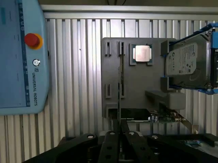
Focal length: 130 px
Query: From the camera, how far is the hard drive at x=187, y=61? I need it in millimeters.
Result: approximately 273 millimeters
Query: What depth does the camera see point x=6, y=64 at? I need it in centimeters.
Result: approximately 31.8 centimeters
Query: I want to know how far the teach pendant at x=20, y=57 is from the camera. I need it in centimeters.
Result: approximately 31.7 centimeters
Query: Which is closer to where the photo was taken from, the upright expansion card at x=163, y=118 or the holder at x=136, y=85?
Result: the upright expansion card
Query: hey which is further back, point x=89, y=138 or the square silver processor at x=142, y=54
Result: the square silver processor at x=142, y=54
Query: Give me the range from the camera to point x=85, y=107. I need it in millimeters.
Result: approximately 369 millimeters
